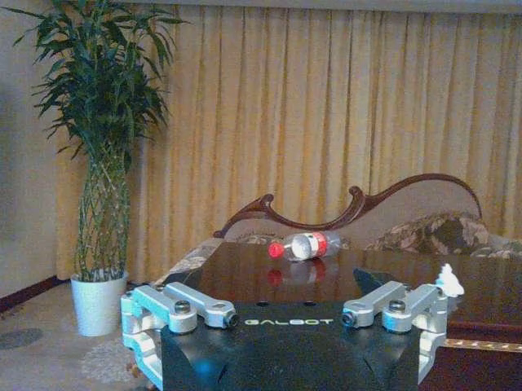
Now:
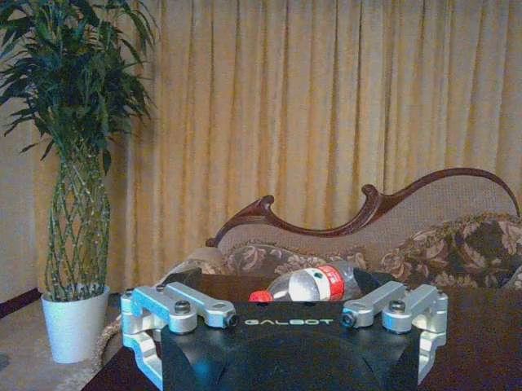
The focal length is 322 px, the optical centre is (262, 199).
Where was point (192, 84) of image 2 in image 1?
[202, 95]
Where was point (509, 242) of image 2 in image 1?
[468, 235]
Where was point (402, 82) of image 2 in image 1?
[387, 97]
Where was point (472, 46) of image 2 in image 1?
[447, 68]
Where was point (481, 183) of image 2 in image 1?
[450, 187]
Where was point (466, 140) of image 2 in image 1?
[441, 149]
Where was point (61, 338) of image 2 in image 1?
[88, 314]
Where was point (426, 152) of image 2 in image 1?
[407, 159]
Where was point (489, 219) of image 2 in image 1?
[453, 216]
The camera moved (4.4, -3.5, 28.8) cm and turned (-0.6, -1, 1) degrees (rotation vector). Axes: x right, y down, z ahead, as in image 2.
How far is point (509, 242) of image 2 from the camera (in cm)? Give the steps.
In image 1: (468, 235)
Lens distortion: small
Without the rotation = (468, 235) rotated by (0.6, 1, -1) degrees = (476, 228)
Shift in x = 476 - 509 = -33 px
Pixels from centre = 476 - 262 = 214 px
Depth = (focal length × move right - pixels from centre × move ahead) / shift = (322 × 4.4 - 214 × 28.8) / (-33) = (1416.8 - 6163.2) / (-33) = -4746.4 / (-33) = 143.8 cm
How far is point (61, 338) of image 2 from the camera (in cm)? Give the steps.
In image 1: (88, 314)
Lens distortion: small
Without the rotation = (88, 314) rotated by (0.6, 1, -1) degrees = (98, 312)
Shift in x = 98 - 61 = 37 px
Pixels from centre = 98 - 262 = -164 px
Depth = (focal length × move right - pixels from centre × move ahead) / shift = (322 × 4.4 - (-164) × 28.8) / 37 = (1416.8 - (-4723.2)) / 37 = 6140 / 37 = 165.9 cm
